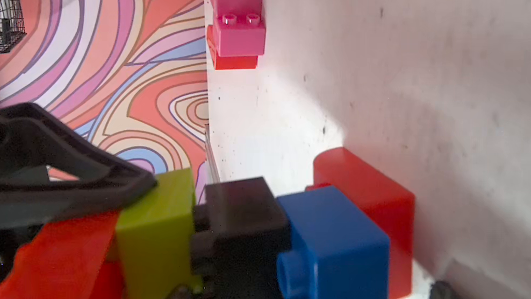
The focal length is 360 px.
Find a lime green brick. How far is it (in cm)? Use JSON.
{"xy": [155, 223], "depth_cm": 9.5}
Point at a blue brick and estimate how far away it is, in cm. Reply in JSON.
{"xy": [334, 270], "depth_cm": 7.9}
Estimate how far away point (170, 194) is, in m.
0.110
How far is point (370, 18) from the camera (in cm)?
12.3
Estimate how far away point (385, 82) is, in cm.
11.9
